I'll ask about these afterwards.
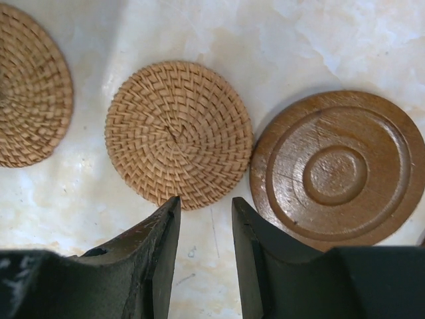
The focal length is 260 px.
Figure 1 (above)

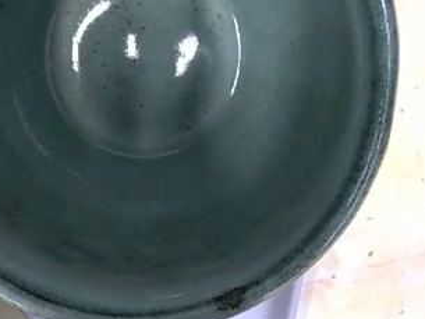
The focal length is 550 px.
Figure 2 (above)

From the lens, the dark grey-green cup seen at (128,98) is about 12.3 centimeters away.
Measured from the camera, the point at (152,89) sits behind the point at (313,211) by 2.7 centimeters.
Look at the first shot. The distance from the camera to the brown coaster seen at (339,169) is 16.7 centimeters.
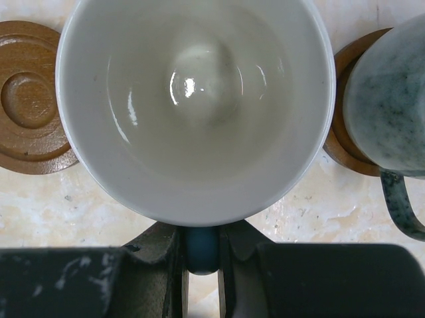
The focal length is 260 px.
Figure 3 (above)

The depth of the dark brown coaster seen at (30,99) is 19.0 centimeters.
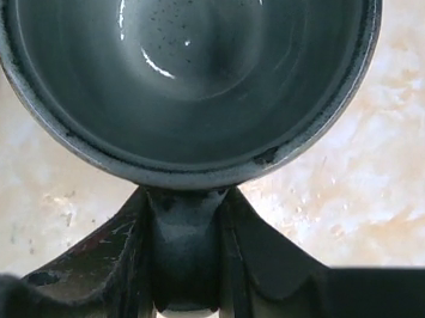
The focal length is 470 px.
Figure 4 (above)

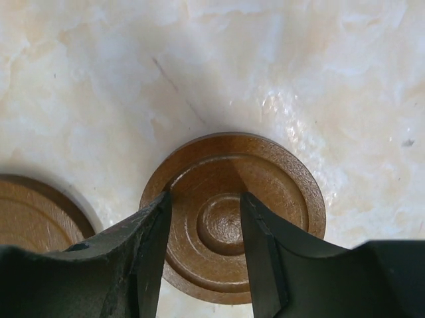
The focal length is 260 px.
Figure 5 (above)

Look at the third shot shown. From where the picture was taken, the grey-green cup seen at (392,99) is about 12.7 centimeters away.
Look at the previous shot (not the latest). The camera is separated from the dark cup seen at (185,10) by 12.3 centimeters.
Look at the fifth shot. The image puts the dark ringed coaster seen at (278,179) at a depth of 15.0 centimeters.
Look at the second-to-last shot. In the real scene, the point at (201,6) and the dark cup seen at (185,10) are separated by 0.5 centimeters, point to point.
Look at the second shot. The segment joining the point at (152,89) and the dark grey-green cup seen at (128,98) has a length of 0.6 centimeters.
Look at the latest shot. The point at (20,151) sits 15.4 centimeters from the camera.
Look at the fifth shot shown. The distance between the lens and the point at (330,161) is 15.3 centimeters.
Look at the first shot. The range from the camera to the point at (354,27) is 15.2 centimeters.
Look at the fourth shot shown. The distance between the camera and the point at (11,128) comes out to 24.5 centimeters.
